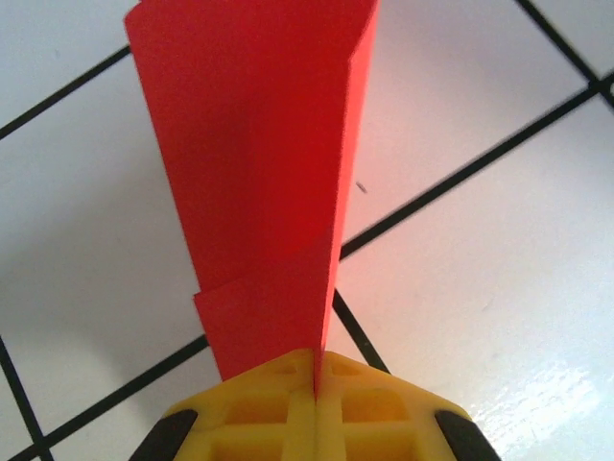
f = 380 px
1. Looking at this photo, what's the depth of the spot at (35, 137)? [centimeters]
roughly 13.1 cm
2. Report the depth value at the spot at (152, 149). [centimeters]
roughly 12.5 cm
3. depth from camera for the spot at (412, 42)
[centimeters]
roughly 12.0 cm
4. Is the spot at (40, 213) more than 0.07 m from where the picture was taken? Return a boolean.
true
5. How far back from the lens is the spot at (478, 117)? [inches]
roughly 4.5 in
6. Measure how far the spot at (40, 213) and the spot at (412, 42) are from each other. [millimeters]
roughly 134 mm
